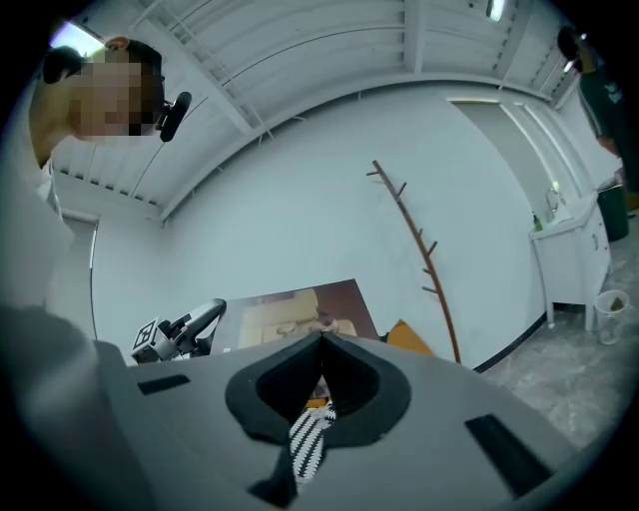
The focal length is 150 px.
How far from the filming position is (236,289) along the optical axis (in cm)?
122.3

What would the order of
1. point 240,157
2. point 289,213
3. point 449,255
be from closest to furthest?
point 449,255 → point 289,213 → point 240,157

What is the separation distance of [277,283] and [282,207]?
62.5cm

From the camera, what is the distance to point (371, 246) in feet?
3.184

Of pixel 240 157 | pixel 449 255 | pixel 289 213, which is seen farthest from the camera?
pixel 240 157

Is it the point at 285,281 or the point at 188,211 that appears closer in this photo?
the point at 285,281

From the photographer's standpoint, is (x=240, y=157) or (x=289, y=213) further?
(x=240, y=157)

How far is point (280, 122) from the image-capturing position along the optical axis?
3.940 ft

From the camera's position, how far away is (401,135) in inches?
38.97

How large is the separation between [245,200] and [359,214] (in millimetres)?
1087

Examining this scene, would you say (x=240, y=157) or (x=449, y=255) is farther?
(x=240, y=157)

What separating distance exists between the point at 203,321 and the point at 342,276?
0.873 meters

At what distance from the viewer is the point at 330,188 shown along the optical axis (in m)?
1.097

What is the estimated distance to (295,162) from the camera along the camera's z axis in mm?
1217

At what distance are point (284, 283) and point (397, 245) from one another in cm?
85.2

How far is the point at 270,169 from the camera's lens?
128.6 cm

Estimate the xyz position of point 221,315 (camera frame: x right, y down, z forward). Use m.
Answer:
(-0.162, 0.097, 0.205)

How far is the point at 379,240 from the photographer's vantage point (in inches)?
37.86

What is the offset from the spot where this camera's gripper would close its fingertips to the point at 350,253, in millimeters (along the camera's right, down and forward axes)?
(198, -67, 897)

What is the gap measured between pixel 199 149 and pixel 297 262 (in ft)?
5.525

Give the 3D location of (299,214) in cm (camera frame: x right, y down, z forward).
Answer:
(-18.3, -32.0, 114.3)

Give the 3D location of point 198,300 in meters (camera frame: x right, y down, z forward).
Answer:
(-1.375, 0.507, 1.355)

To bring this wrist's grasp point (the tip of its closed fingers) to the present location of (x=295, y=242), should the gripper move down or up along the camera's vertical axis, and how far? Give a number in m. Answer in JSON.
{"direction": "up", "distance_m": 0.152}

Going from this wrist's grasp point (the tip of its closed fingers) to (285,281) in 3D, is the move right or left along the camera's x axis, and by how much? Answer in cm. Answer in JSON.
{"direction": "left", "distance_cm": 27.5}

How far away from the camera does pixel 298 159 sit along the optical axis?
121.3 centimetres

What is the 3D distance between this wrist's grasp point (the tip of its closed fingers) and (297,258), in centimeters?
101.4

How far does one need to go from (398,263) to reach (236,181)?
173.0 centimetres
